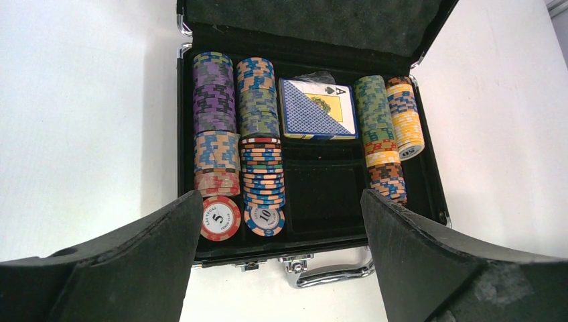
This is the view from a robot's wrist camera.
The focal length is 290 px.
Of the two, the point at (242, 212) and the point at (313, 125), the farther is the point at (313, 125).
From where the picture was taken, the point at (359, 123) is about 34.0 cm away.
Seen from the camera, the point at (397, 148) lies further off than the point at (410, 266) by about 23.4 cm.
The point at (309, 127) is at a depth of 30.9 cm.
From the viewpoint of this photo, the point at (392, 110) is 35.2 cm away.
